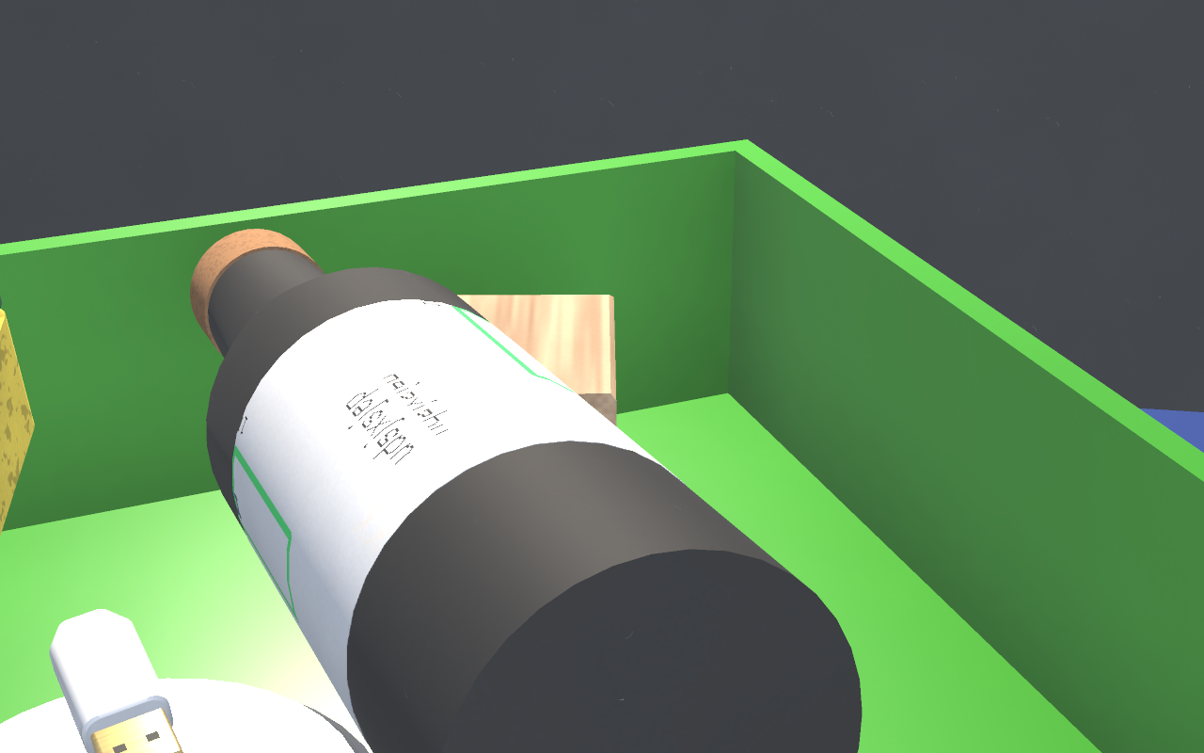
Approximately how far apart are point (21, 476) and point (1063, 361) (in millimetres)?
250

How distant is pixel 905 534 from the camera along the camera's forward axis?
44.2 centimetres

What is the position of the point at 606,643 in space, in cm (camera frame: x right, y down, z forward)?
(0.1, 3.3, 23.0)

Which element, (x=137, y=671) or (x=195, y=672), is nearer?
(x=137, y=671)

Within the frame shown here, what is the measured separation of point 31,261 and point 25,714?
13.6cm

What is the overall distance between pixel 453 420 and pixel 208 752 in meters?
0.090

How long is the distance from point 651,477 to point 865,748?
0.146 m

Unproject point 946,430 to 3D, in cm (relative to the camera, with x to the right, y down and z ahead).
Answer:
(7.7, 1.2, 41.6)

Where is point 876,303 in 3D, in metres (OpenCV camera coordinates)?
(0.064, -0.017, 0.436)

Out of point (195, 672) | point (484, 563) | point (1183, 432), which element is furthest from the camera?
point (1183, 432)

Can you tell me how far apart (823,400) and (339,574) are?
0.737ft

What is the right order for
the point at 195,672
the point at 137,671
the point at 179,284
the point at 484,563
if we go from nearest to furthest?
the point at 484,563
the point at 137,671
the point at 195,672
the point at 179,284

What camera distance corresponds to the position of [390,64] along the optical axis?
0.765 m

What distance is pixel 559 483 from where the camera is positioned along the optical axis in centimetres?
25.0

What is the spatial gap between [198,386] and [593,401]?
116 mm

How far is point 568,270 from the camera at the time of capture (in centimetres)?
49.0

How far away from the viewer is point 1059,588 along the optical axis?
0.384 meters

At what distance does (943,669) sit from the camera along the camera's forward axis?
0.406 metres

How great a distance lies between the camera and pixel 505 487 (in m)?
0.252

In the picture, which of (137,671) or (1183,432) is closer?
(137,671)

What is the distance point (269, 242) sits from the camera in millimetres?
424

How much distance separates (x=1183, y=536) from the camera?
0.342 metres

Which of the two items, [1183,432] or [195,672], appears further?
[1183,432]
